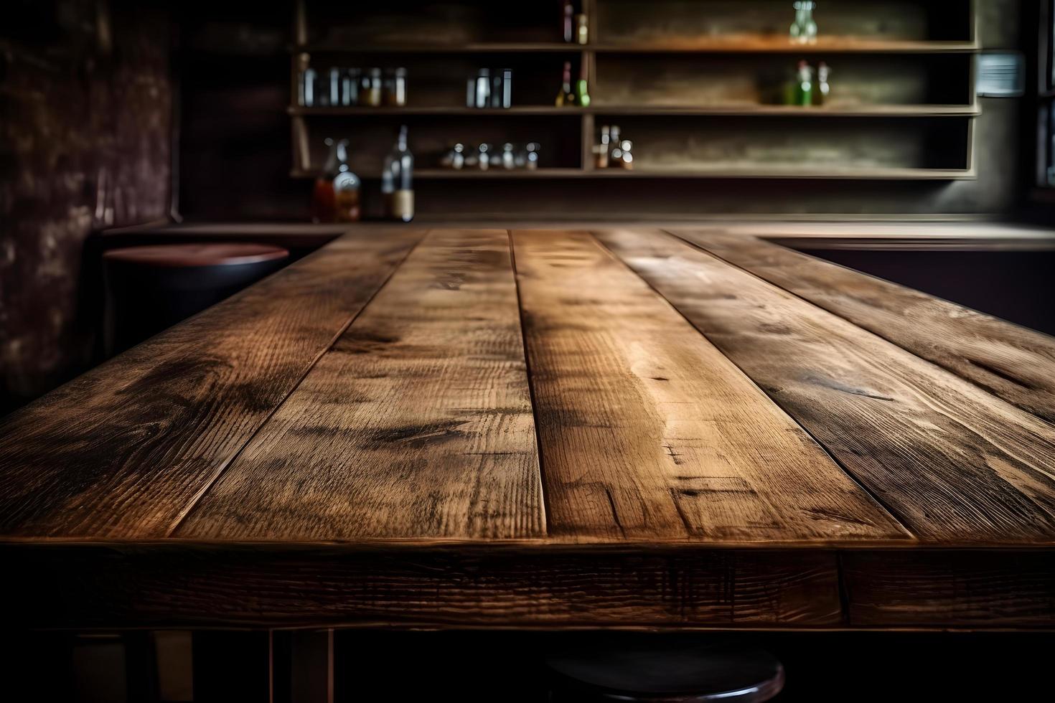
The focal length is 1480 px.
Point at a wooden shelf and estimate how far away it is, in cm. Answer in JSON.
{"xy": [662, 110], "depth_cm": 482.4}
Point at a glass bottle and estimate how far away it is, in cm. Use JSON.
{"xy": [399, 180], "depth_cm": 493.7}
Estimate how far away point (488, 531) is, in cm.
217.3
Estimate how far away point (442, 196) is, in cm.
509.7
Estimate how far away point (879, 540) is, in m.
2.165
